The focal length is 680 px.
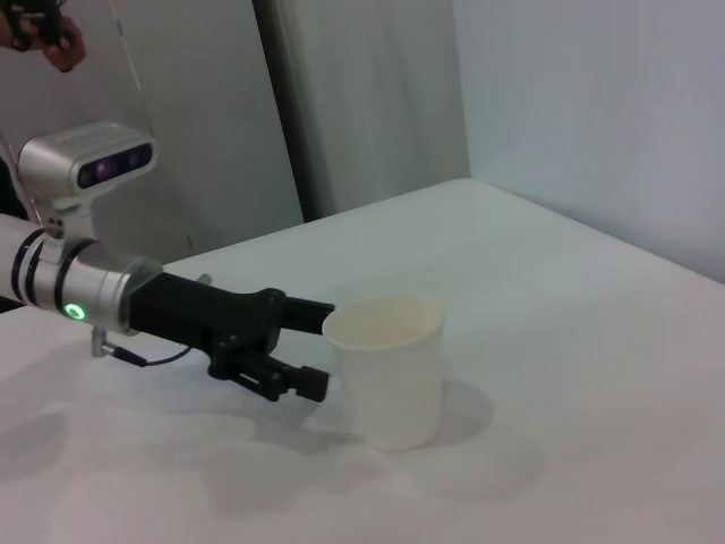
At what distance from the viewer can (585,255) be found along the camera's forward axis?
0.646 meters

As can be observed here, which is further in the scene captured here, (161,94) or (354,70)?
(161,94)

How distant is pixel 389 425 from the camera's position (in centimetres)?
42.6

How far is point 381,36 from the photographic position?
53.10 inches

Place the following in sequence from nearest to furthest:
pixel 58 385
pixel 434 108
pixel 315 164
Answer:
pixel 58 385, pixel 434 108, pixel 315 164

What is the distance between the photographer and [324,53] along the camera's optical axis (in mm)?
1648

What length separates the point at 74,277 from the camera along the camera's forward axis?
44.0 cm

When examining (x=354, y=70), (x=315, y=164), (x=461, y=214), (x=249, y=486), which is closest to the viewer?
(x=249, y=486)

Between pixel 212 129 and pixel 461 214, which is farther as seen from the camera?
pixel 212 129

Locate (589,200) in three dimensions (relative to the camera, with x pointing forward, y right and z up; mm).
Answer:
(684, 218, 73)

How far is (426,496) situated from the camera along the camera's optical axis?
0.398 m

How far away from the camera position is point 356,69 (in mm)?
1511

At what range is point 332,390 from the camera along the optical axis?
0.509 m

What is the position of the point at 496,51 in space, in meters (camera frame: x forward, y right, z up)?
(0.741, 0.136, 0.238)

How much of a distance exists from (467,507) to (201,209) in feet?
5.381

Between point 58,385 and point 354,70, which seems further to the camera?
point 354,70

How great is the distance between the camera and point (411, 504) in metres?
0.394

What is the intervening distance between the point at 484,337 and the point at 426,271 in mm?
137

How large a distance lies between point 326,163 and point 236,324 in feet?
4.989

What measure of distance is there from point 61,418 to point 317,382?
233mm

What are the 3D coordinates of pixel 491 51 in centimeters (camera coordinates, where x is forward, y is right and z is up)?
(75.2, 13.2, 24.2)

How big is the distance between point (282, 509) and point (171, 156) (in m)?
1.564

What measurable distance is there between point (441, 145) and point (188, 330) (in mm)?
915
